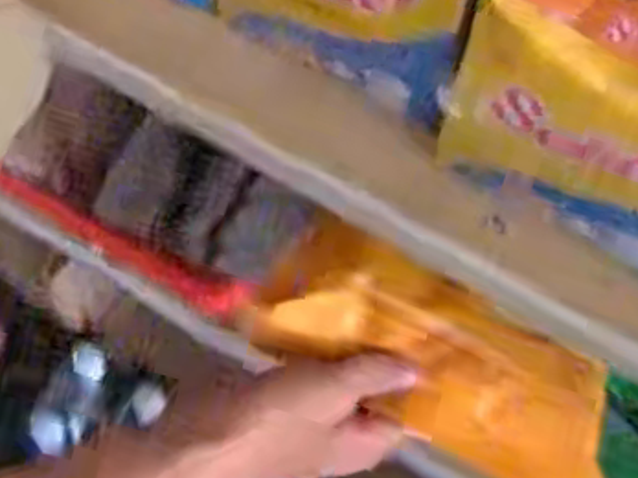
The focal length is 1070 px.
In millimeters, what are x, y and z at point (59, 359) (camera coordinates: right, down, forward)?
(-269, 124, 1124)

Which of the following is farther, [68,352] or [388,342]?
[68,352]

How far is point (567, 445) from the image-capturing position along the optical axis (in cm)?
56.4

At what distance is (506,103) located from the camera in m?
0.335

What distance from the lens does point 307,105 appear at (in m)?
0.427

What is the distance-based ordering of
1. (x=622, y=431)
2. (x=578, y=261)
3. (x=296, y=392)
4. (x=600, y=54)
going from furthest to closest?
(x=622, y=431)
(x=296, y=392)
(x=578, y=261)
(x=600, y=54)

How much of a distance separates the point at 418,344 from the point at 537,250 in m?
0.174

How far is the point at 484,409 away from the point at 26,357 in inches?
26.97

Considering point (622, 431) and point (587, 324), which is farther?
point (622, 431)

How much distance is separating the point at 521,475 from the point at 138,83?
28.6 centimetres

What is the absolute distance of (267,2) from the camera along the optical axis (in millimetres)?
386

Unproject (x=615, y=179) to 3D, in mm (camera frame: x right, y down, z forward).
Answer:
(93, -19, 338)

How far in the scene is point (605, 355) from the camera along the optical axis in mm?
414

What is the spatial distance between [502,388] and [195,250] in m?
0.255

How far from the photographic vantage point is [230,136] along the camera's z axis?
440 millimetres

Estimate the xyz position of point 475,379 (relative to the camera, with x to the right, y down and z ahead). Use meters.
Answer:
(0.082, 0.073, 0.570)

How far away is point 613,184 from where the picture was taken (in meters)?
0.341

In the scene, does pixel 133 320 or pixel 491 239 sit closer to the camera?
pixel 491 239

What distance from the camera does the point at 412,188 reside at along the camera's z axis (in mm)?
417

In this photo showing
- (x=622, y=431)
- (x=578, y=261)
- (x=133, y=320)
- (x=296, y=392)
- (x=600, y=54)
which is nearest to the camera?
(x=600, y=54)

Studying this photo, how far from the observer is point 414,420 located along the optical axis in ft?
1.863

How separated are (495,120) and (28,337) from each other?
874 mm

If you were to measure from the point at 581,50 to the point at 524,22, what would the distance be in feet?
0.058
